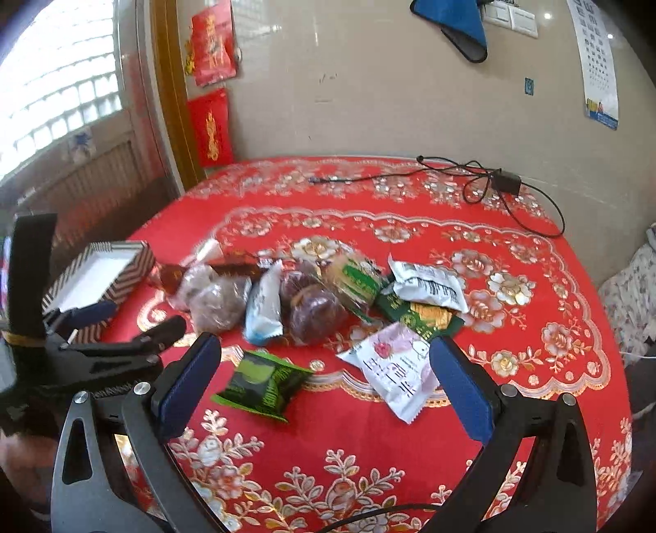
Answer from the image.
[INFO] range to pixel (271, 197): 46 cm
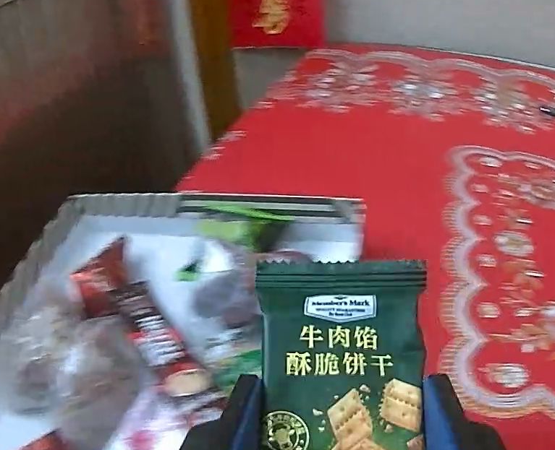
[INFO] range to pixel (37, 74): 43 cm
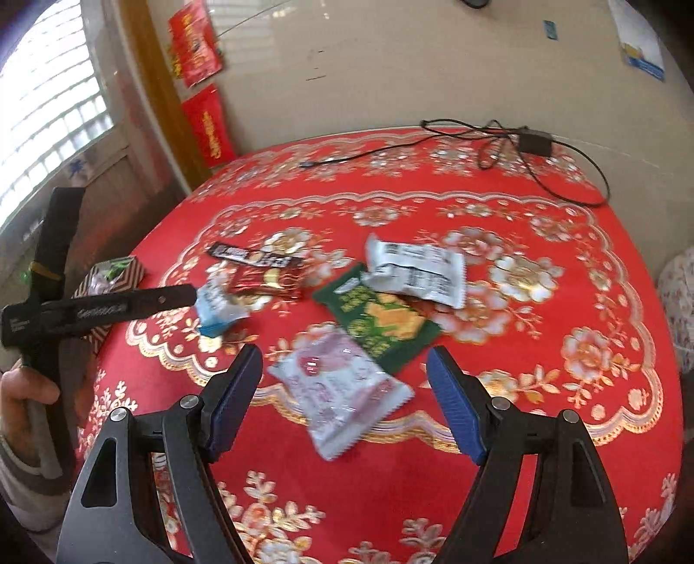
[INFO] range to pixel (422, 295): 19 cm
